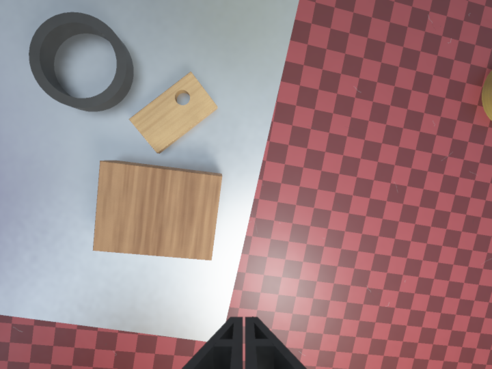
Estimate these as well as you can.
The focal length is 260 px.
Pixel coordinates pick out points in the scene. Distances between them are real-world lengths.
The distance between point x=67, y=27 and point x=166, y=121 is 13.7 cm.
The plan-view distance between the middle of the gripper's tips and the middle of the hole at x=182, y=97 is 13.5 cm.
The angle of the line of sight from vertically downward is 9 degrees.
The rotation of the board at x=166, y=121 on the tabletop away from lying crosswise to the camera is 38 degrees.
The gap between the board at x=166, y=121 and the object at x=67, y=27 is 2.5 cm.
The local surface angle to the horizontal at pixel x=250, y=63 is 0 degrees.
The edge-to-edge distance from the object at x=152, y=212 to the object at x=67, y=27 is 5.8 cm.
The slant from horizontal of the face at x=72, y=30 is 90 degrees.
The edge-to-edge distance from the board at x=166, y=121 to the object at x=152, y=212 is 1.5 cm.
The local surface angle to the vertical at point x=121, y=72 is 90 degrees.
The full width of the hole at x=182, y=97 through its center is 1.7 cm.
